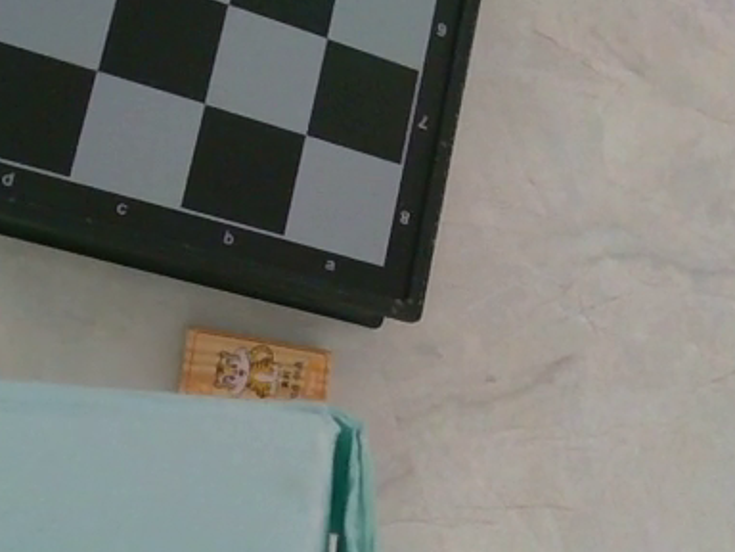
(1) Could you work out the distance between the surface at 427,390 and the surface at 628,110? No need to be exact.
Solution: 18 cm
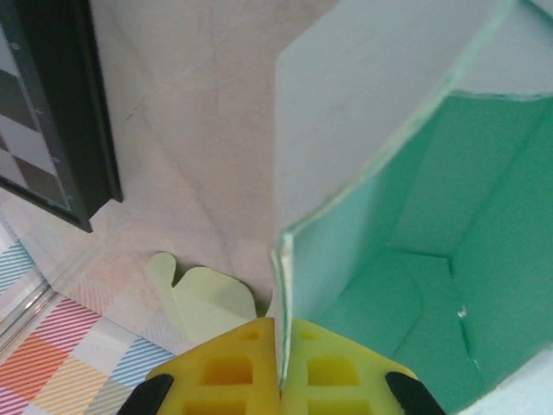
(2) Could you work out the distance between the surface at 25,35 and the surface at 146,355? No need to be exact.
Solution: 64 cm
